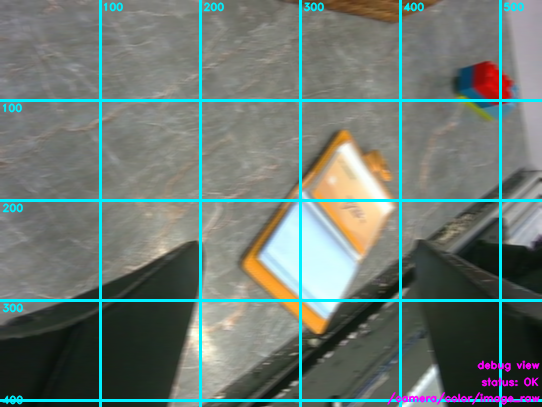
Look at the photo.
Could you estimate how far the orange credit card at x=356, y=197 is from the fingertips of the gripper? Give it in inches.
7.9
